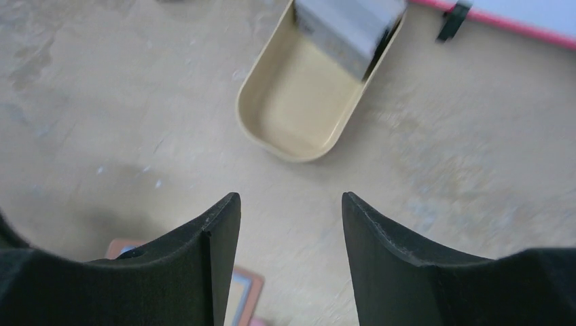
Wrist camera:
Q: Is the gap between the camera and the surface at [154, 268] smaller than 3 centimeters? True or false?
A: False
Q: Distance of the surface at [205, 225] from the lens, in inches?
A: Maybe 3.9 inches.
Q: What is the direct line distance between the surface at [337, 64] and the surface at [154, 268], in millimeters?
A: Around 285 millimeters.
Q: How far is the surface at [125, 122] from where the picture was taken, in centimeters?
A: 32.5 centimeters.
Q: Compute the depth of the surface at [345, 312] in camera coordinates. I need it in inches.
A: Roughly 11.7 inches from the viewpoint.
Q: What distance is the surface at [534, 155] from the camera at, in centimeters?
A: Maybe 28.6 centimeters.
